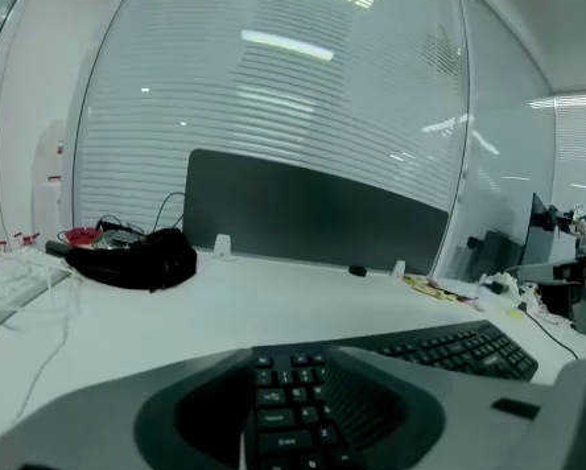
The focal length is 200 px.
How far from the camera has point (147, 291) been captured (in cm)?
26.3

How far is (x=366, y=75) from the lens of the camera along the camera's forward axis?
1.566ft

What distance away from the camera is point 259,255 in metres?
0.50

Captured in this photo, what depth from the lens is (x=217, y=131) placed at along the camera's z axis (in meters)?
0.44

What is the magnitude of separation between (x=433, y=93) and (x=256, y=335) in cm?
86.1

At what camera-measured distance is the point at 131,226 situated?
43.2cm

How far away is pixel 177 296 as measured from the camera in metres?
0.27

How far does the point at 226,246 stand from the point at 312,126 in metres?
0.37

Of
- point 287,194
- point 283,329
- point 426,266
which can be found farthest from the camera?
point 426,266

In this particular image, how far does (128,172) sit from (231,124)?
285mm

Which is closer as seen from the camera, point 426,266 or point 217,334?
point 217,334

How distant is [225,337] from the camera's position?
0.714 feet

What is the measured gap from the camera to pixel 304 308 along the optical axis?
1.052 ft

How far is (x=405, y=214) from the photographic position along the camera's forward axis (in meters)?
0.55

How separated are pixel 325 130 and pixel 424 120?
0.36 meters

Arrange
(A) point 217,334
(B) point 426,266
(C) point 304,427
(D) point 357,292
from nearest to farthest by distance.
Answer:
(C) point 304,427, (A) point 217,334, (D) point 357,292, (B) point 426,266

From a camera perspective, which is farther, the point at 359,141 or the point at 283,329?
the point at 359,141

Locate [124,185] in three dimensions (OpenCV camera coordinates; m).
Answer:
(-0.425, -0.135, 0.411)

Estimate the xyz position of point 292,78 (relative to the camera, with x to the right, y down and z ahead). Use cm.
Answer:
(0.0, -40.2, 44.5)

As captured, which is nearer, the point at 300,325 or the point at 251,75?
the point at 300,325

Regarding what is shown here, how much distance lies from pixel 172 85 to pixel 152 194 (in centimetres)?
28.1

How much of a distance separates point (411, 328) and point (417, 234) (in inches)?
14.13

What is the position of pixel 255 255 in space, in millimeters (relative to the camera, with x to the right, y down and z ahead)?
(-96, 51, 496)
